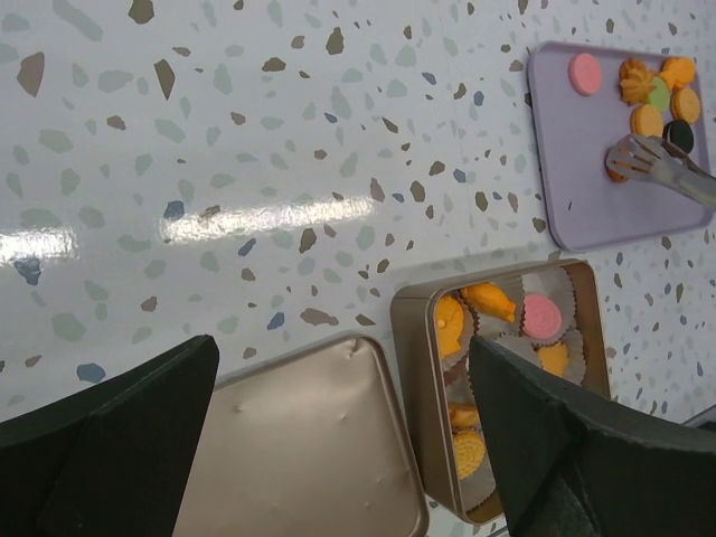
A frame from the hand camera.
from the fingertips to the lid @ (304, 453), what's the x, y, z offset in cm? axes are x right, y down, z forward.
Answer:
(-3.7, 11.1, 17.7)
